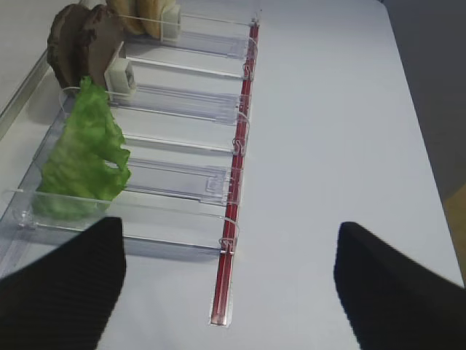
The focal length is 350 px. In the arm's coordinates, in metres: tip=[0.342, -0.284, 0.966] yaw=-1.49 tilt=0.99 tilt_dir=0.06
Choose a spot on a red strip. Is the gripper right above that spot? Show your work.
Red strip: pixel (237, 183)
Spot straight below the gripper: (223, 331)
Gap right in the picture ≈ 0.010 m
Gap up in the picture ≈ 0.130 m
Picture right, in the arm's axes = (cos(yaw), sin(yaw)) = (cos(-1.49), sin(-1.49)) = (0.081, -0.997)
Picture up, in the arm's axes = (-sin(yaw), cos(yaw)) = (0.997, 0.081)
Move = gap right · picture right + gap up · picture up = 0.010 · (0.081, -0.997) + 0.130 · (0.997, 0.081) = (0.130, 0.001) m
Target = tip + move = (0.342, -0.284) + (0.130, 0.001) = (0.472, -0.283) m
Distance to move = √(0.130² + 0.001²) = 0.130 m
Lined up (within 0.02 m)? 0.130 ≥ 0.02, so no
